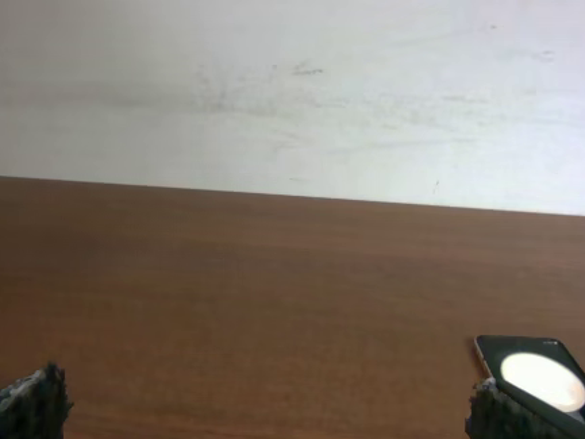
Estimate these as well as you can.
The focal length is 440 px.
(1) How far away from the fingertips is the phone? I need it in cm. Roughly is fine.
Solution: about 32 cm
